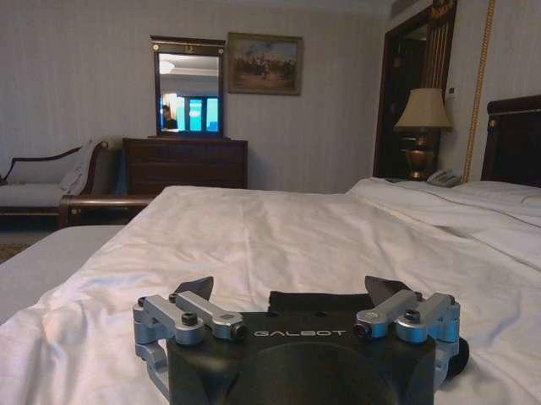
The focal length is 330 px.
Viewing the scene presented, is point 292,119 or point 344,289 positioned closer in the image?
point 344,289

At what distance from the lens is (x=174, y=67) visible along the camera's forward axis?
3.425 meters

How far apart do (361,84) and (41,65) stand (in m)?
3.332

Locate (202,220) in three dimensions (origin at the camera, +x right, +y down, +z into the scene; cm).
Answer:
(-23.7, 4.8, 113.3)

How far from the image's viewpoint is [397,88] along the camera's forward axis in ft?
12.027

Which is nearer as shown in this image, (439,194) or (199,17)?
(439,194)

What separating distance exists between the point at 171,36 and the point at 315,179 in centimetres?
216.5

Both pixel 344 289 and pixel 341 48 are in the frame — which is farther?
pixel 341 48

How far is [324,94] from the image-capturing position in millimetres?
3769

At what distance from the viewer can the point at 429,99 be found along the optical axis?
2520 millimetres

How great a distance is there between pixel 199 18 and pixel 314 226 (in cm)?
316.5

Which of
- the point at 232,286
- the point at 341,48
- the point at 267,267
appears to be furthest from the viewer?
the point at 341,48

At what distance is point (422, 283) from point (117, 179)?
3291mm

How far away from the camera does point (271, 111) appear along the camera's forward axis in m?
3.711

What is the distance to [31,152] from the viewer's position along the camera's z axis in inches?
133.23

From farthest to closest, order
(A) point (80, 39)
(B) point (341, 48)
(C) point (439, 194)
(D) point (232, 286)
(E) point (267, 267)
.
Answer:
(B) point (341, 48) > (A) point (80, 39) > (C) point (439, 194) > (E) point (267, 267) > (D) point (232, 286)

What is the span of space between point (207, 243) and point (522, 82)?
222.5cm

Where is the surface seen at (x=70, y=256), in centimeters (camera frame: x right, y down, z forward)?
(-77.2, 19.0, 126.9)

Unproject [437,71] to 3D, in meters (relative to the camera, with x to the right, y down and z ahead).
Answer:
(1.385, -1.137, 2.786)

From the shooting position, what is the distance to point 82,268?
74.2cm

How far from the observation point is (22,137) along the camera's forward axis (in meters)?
3.345

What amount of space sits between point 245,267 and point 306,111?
3.302 metres

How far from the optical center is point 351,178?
13.177 ft
